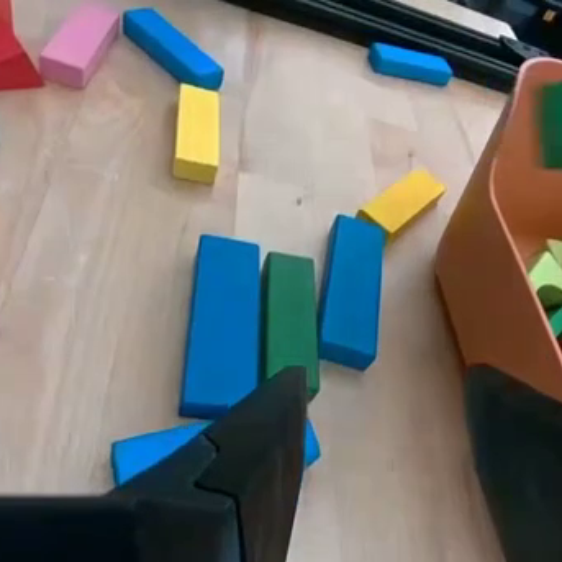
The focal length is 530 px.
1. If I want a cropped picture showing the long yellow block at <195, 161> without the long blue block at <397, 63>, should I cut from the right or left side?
right
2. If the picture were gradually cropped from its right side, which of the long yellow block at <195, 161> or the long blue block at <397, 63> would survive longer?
the long yellow block
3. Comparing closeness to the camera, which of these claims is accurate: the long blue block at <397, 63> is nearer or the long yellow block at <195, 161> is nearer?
the long yellow block is nearer
